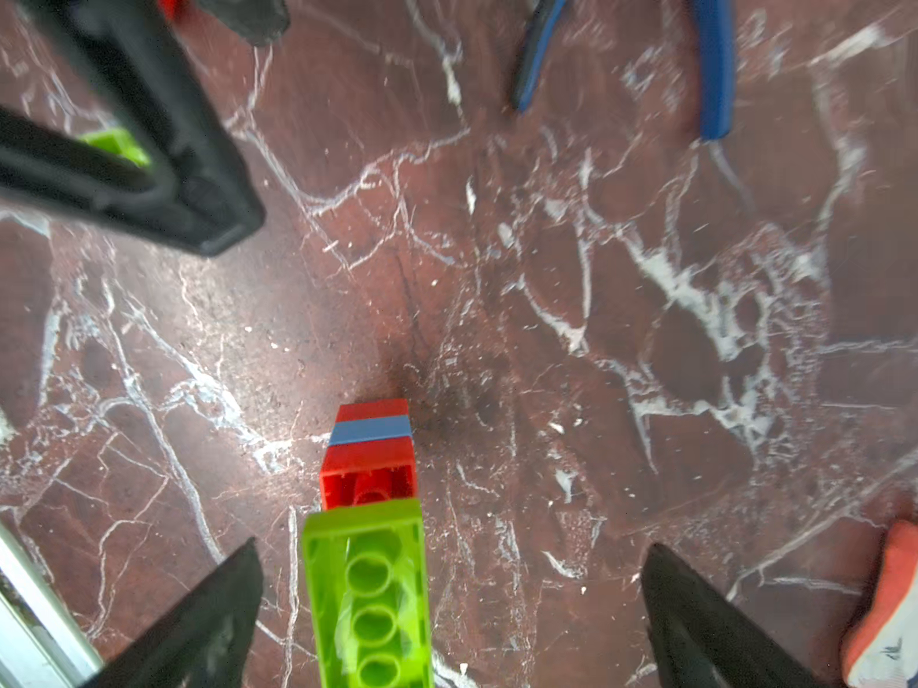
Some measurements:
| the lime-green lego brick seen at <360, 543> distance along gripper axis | 1.0 cm |
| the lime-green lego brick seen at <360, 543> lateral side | Left |
